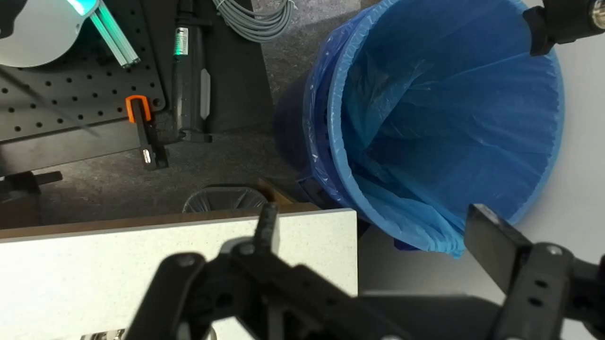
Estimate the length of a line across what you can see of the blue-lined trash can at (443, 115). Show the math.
Real span ~ 57.6 cm
Edge pixels: (309, 77), (559, 149)
Span in the image = sqrt((559 - 309)**2 + (149 - 77)**2) = 260 px
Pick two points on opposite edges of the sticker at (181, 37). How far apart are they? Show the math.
Real span ~ 4.0 cm
Edge pixels: (180, 55), (183, 27)
Span in the image = sqrt((183 - 180)**2 + (55 - 27)**2) = 28 px
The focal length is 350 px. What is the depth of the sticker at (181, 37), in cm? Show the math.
Depth = focal length * real span / span in the image = 350 * 4.0 / 28 = 50.0 cm
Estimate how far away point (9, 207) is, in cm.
108.8
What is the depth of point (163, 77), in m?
0.512
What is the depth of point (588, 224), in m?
0.713
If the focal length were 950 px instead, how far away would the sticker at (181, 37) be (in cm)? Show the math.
Depth = focal length * real span / span in the image = 950 * 4.0 / 28 = 135.7 cm
